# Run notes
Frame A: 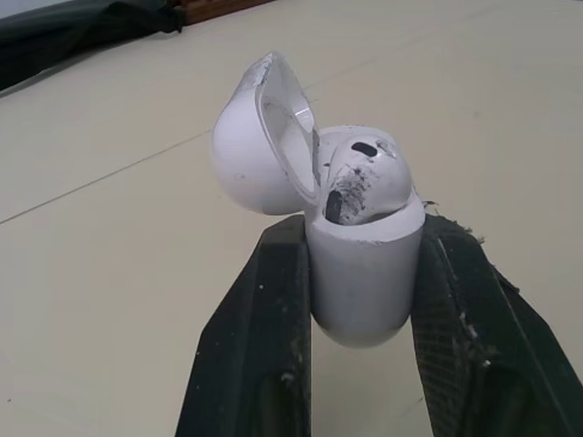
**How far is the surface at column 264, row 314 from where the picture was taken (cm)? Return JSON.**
{"answer_cm": 6.6}

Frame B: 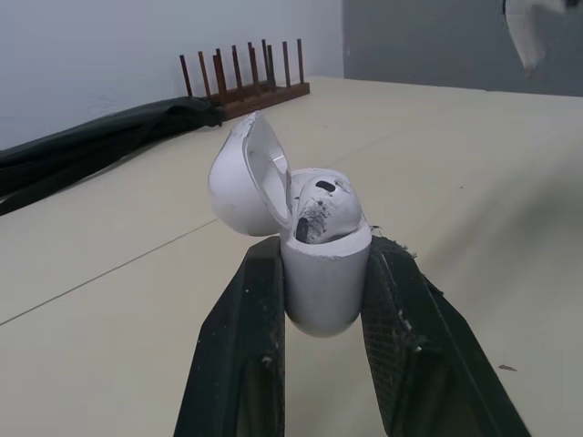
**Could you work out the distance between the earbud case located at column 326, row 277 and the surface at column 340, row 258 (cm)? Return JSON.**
{"answer_cm": 0.5}

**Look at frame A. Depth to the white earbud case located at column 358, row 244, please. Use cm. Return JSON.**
{"answer_cm": 7.2}

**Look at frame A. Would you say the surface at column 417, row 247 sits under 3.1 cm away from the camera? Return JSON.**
{"answer": false}

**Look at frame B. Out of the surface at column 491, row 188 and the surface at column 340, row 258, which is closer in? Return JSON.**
{"answer": "surface at column 340, row 258"}

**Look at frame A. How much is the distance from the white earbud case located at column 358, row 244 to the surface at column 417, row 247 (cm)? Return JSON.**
{"answer_cm": 1.1}

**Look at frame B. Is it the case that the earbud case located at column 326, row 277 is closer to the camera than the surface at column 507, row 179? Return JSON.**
{"answer": true}

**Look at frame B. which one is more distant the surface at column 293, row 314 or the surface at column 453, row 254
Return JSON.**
{"answer": "surface at column 453, row 254"}

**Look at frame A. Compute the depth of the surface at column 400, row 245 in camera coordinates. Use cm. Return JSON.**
{"answer_cm": 7.4}

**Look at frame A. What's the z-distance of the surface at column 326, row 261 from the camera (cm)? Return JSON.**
{"answer_cm": 7.6}

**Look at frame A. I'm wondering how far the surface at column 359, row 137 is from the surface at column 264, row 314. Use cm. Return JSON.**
{"answer_cm": 3.3}

